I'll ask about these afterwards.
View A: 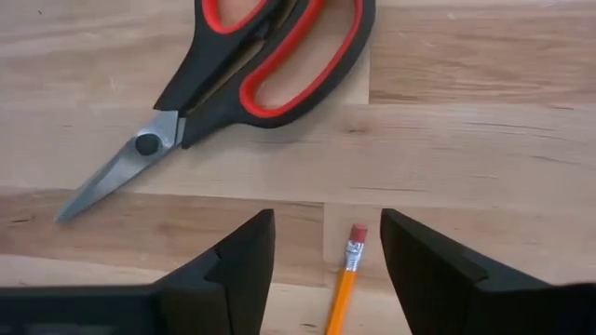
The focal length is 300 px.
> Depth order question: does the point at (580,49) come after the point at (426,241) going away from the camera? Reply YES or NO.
YES
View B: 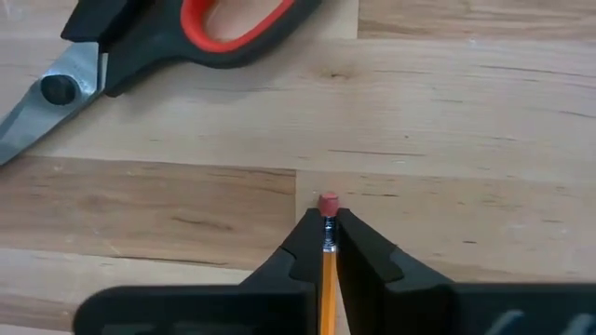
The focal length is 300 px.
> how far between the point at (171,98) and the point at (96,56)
0.027 meters
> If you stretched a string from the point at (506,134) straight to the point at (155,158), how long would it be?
0.121 meters
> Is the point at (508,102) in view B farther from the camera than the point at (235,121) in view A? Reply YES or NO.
NO
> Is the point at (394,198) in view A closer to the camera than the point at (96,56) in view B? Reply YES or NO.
NO
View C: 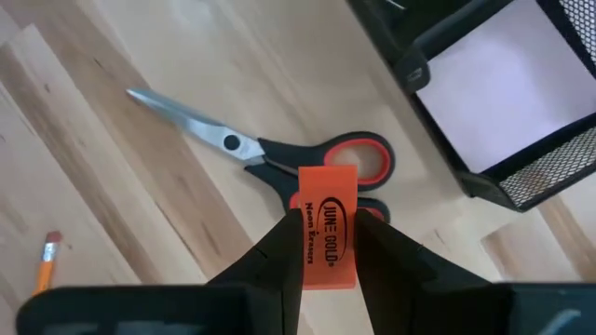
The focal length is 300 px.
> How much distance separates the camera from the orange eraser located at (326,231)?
0.097 meters
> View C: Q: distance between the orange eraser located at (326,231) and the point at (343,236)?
0.006 meters
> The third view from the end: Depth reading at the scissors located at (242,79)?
0.124 meters
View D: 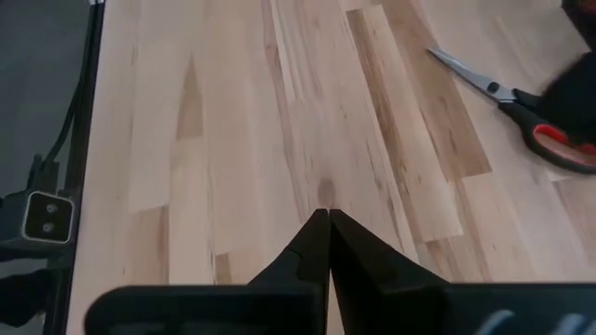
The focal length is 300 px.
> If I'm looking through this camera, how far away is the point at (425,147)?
0.286 meters
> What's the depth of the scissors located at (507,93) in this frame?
0.294 meters
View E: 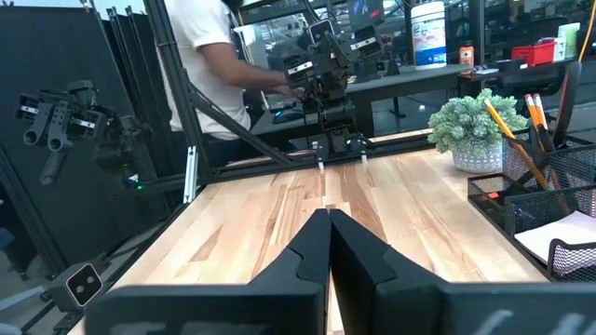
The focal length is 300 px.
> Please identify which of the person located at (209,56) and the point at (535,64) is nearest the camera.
the person located at (209,56)
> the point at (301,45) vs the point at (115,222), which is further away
the point at (115,222)
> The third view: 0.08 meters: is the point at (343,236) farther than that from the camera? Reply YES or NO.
YES
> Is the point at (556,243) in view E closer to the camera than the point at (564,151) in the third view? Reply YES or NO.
NO
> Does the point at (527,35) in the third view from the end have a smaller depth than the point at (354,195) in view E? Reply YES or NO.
YES
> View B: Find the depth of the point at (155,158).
0.113 meters
